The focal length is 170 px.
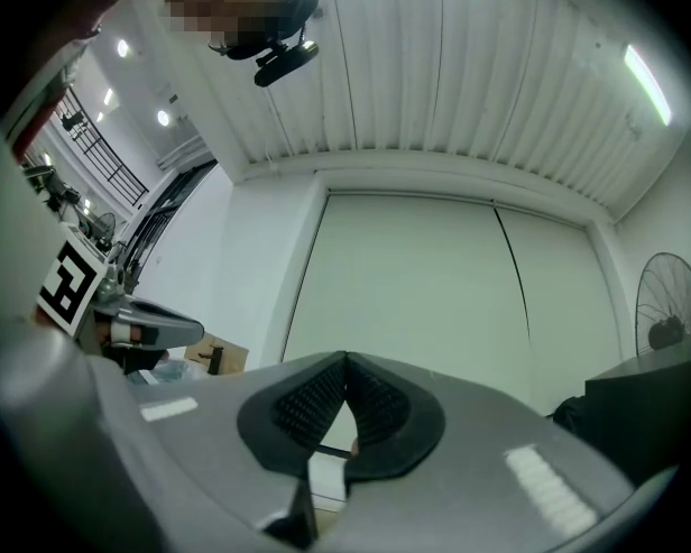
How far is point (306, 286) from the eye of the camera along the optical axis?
124.2cm

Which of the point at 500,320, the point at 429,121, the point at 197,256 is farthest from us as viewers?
the point at 197,256

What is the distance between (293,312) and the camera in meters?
1.178

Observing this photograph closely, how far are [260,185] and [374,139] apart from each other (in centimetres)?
128.5

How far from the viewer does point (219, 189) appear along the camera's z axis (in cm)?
182.8

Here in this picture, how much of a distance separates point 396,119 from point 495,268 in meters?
1.497

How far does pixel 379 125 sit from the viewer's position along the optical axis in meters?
1.178

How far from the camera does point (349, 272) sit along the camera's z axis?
4.045ft

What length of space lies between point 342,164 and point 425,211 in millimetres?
889

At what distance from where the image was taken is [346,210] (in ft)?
4.890

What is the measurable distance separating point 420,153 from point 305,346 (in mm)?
1924

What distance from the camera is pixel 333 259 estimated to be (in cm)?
129.7

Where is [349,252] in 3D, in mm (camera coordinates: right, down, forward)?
(30, -183, 1300)

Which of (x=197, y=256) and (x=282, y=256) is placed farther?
(x=197, y=256)

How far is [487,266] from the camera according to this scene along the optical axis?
106.1cm

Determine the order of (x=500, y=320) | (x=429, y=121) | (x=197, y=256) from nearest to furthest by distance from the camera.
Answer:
(x=500, y=320) → (x=429, y=121) → (x=197, y=256)

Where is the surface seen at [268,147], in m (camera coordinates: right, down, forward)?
(-0.859, -1.424, 1.495)

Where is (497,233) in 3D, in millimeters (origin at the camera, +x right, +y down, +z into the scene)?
(1316, -356, 1144)

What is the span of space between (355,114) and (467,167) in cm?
113.3

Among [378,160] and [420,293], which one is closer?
[420,293]

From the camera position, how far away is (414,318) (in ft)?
3.369

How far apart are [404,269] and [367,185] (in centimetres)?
91.8
